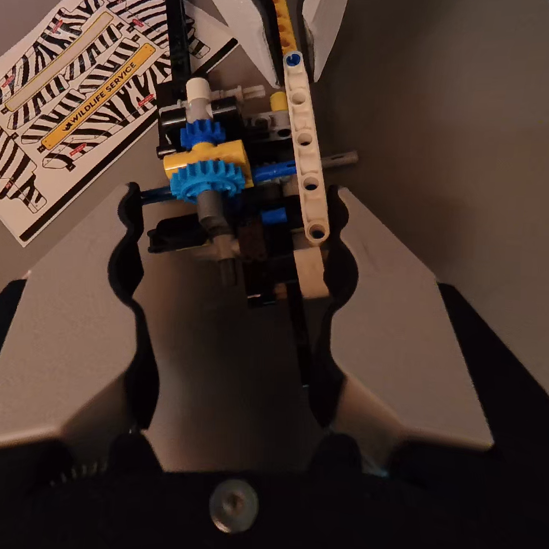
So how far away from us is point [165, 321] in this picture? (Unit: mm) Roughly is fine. 161 mm
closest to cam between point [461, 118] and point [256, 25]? point [256, 25]
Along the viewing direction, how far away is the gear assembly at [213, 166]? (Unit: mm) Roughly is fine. 109 mm
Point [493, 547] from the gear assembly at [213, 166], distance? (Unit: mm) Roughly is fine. 94 mm
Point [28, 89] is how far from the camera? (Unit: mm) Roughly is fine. 194 mm
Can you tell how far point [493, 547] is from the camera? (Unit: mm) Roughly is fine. 53 mm
